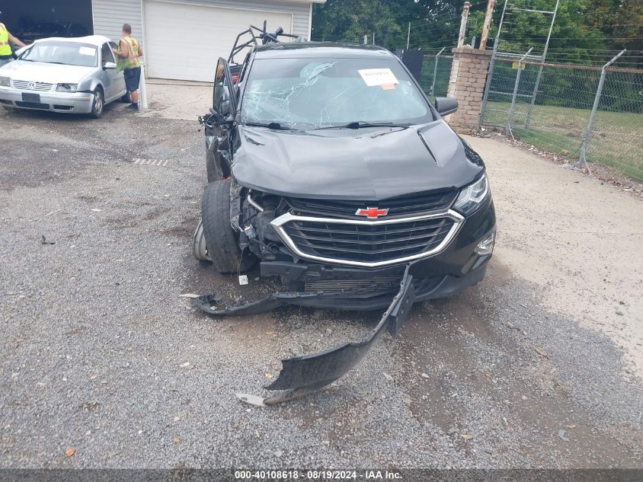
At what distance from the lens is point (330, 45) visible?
5449 millimetres

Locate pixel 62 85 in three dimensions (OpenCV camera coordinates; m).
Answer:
(-4.98, -2.99, 9.96)

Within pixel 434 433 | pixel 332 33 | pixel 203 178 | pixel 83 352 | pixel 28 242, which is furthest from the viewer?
pixel 332 33

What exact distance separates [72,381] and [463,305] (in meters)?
2.88

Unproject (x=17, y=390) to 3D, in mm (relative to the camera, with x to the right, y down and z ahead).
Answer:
(-1757, 864, 2995)

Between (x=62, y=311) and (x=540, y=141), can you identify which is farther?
(x=540, y=141)

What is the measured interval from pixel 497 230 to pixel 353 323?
293 centimetres

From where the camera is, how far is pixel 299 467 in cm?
258

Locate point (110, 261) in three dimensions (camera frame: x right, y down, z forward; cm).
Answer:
(-191, 19, 468)

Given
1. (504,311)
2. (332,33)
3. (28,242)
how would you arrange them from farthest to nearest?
(332,33), (28,242), (504,311)

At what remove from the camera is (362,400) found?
309 centimetres

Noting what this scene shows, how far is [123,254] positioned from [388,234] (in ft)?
8.97

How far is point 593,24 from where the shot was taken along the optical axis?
26209 millimetres

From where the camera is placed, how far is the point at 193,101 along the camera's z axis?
14347mm

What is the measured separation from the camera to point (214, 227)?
4.03 m

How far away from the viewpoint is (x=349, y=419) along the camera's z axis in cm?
293

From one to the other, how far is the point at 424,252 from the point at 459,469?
1345 mm

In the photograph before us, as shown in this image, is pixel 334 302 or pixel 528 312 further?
pixel 528 312

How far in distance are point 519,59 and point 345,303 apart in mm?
11097

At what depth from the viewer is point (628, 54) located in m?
24.6

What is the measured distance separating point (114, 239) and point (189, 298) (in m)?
1.54

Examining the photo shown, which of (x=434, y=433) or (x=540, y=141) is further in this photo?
(x=540, y=141)

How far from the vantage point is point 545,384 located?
131 inches
